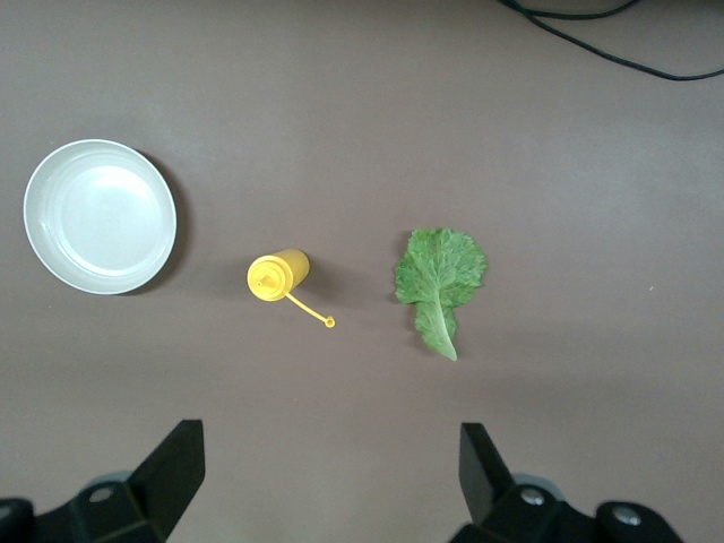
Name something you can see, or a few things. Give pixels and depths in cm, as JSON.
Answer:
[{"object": "crinkled green lettuce leaf", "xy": [439, 272], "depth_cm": 57.1}, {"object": "yellow squeeze bottle", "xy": [277, 275], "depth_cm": 44.2}, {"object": "beige-white plate", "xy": [100, 215], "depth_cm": 57.9}]

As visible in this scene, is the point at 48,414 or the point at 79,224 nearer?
the point at 79,224

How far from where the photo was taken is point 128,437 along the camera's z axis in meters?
0.63

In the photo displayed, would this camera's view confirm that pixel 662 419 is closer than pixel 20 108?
No

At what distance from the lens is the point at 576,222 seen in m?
0.58

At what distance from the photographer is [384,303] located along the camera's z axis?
1.963 ft

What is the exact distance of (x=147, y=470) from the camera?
0.12m

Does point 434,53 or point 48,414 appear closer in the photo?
point 434,53

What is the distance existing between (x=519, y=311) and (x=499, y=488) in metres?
0.52

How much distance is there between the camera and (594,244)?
585 millimetres

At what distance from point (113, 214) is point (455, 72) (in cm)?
48.5

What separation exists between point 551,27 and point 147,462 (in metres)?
0.64

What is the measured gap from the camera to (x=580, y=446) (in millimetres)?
621

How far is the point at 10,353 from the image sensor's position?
612mm

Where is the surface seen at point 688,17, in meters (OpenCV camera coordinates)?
(0.406, -0.321, 0.546)

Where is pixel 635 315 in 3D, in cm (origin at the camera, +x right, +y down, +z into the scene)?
(37.1, 5.7, 59.6)

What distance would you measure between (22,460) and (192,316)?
340mm

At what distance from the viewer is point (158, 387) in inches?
24.27
